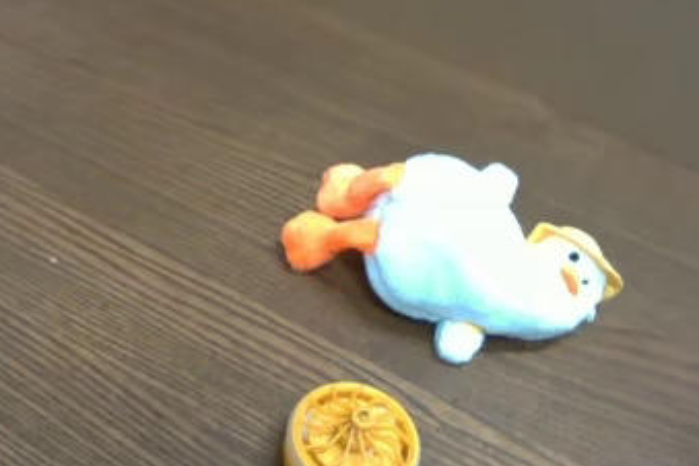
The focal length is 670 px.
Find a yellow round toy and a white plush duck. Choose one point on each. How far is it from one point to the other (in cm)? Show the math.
Yellow round toy: at (351, 434), depth ≈ 25.1 cm
White plush duck: at (479, 279), depth ≈ 31.0 cm
Difference in the image plane ≈ 8.3 cm
Depth difference = 31.0 - 25.1 = 5.9 cm
Total distance = √(difference in the image plane² + depth difference²) = √(8.3² + 5.9²) = 10.2 cm
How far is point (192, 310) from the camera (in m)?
0.31
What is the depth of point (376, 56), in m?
0.57
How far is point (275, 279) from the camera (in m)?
0.34
